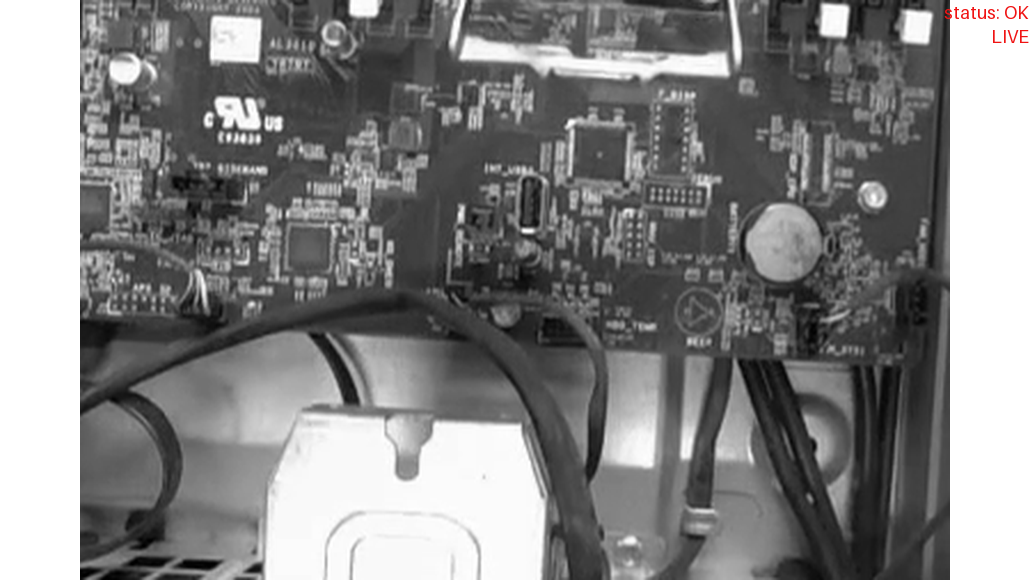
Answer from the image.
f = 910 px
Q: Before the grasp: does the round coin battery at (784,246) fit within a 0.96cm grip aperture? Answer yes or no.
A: No
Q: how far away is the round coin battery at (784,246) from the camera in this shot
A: Roughly 23.2cm
